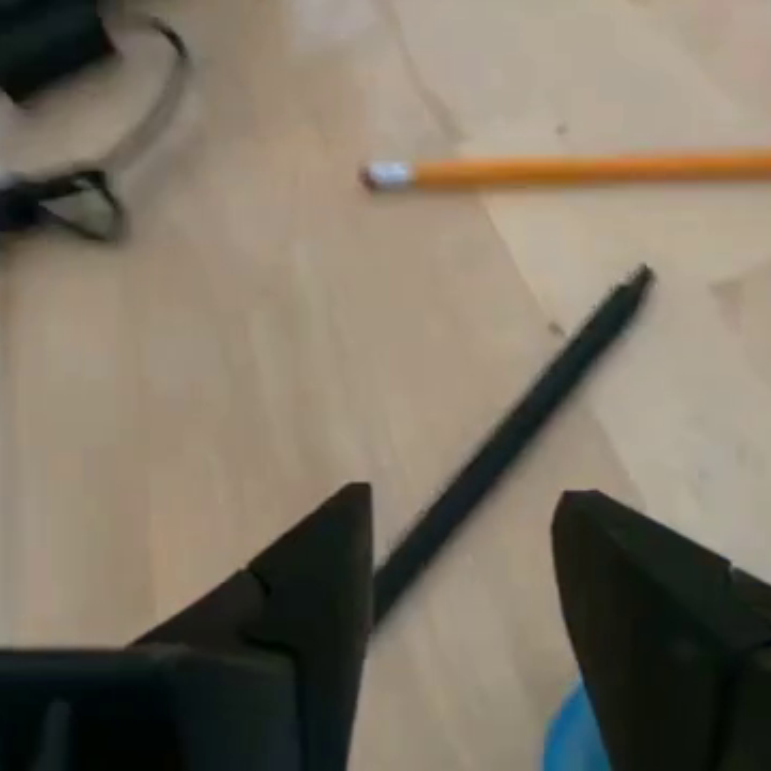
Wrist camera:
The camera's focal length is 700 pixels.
Query: If the gripper's shell got scuffed by the orange pencil near <645, 163>, which side, left or right in the camera's view, would the scuff least likely be on?
Result: left
Query: If the orange pencil near <645, 163> were pushed directly away from the centre of the photo, which way would it move in the image, right or left?
Result: right
Query: Which side of the black pen near <530, 429> do I nudge, left or right, so it ends up closer to the middle of the image?
Result: right
Query: Would the black pen near <530, 429> get closer to the centre if the camera's view shifted right?
Result: yes
Query: If your eyes travel up the frame, which of the black pen near <530, 429> or the orange pencil near <645, 163> is the final one they meet?
Result: the orange pencil
